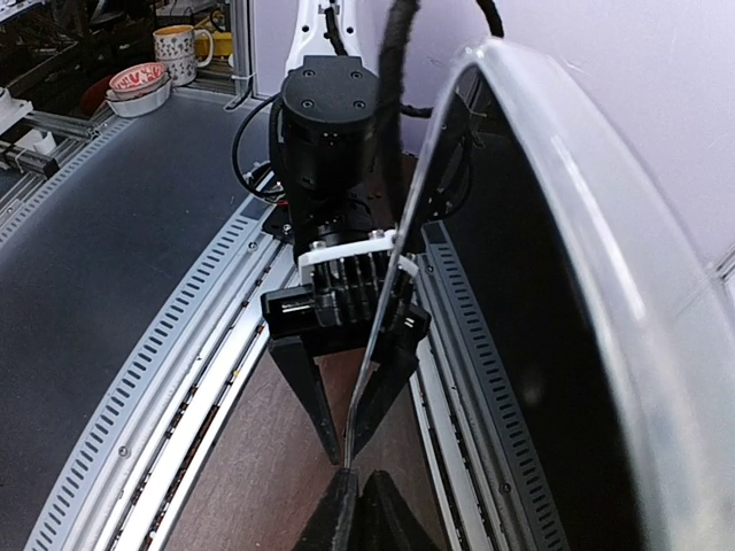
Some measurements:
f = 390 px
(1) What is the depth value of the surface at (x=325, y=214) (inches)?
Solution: 9.2 in
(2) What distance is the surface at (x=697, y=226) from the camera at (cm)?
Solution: 55.2 cm
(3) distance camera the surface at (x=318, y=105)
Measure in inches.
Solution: 7.1 in
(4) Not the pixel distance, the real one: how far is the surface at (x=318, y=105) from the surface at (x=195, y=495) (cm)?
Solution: 32.6 cm
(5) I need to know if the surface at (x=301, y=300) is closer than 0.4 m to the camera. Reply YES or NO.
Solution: YES
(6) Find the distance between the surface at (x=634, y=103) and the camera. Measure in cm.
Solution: 46.3 cm
